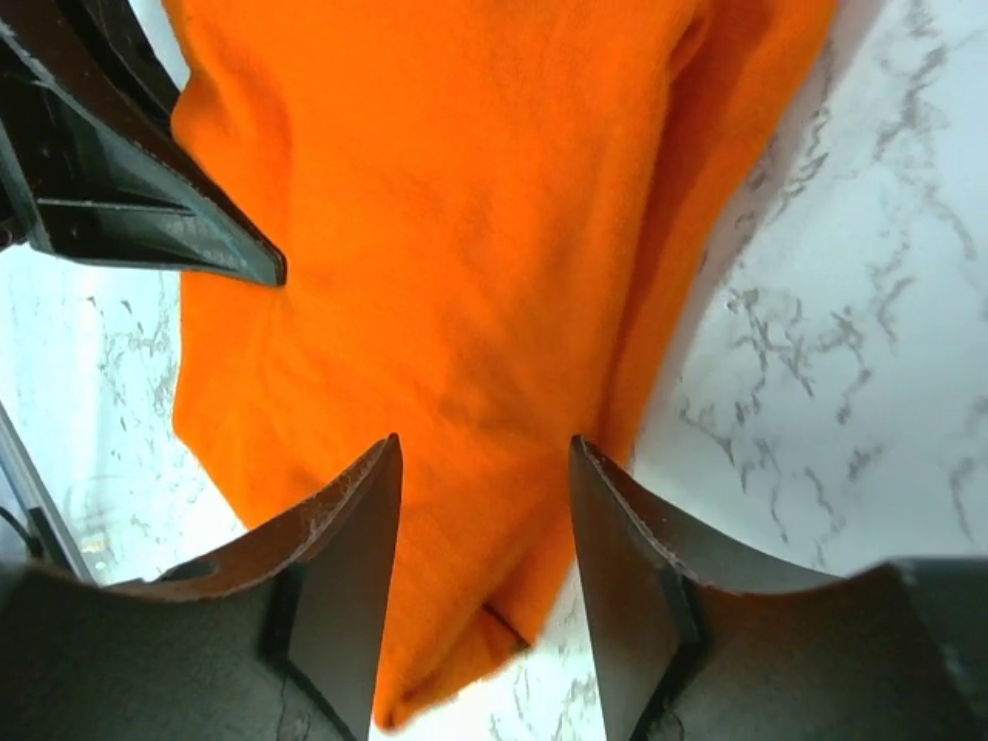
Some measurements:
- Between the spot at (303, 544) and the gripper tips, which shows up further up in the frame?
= the gripper tips
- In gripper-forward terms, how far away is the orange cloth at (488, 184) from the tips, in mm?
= 61
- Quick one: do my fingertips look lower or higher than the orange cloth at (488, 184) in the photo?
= lower
